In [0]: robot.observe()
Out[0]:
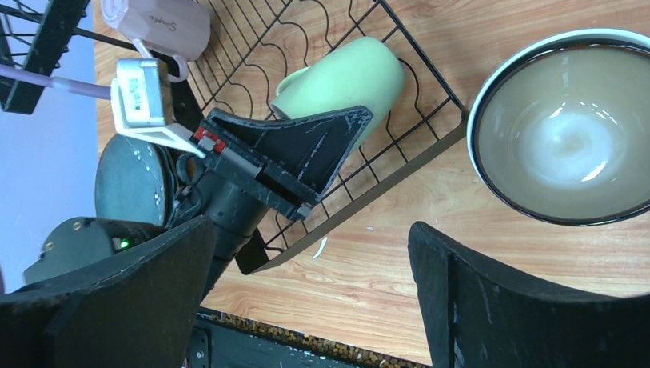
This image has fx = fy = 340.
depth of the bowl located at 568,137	244 millimetres
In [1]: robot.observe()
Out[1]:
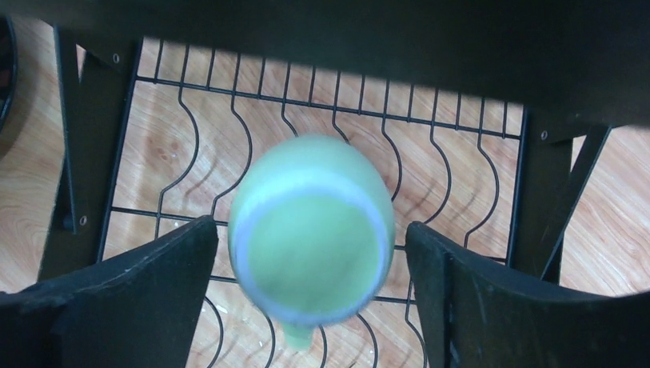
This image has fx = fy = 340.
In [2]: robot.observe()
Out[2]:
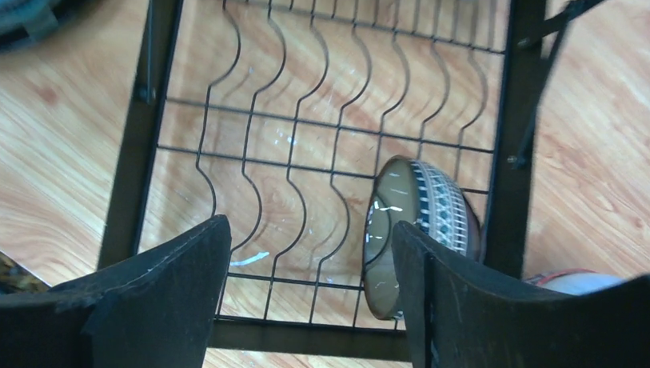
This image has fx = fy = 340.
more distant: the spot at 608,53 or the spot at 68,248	the spot at 608,53
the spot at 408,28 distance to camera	315 millimetres
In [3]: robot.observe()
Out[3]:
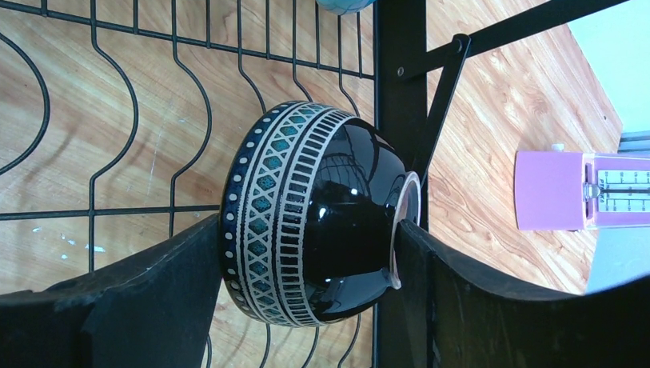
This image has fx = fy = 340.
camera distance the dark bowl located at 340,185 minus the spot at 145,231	-69 millimetres
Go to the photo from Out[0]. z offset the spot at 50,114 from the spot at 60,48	422 millimetres
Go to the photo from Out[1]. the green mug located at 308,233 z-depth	112 millimetres
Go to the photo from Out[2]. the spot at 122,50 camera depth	282 millimetres
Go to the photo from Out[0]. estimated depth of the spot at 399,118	358 millimetres
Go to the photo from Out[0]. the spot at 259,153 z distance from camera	235 millimetres
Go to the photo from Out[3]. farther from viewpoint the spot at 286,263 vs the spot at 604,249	the spot at 604,249
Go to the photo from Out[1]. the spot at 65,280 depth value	80 millimetres
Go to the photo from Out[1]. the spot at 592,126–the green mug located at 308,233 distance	168 millimetres
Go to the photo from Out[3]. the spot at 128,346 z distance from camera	72 millimetres
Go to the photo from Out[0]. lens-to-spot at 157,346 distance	99 millimetres
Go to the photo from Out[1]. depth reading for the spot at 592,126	179 millimetres
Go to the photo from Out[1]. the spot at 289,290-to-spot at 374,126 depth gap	152 millimetres
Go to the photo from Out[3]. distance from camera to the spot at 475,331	64 millimetres
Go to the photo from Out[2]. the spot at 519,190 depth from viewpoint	261 millimetres
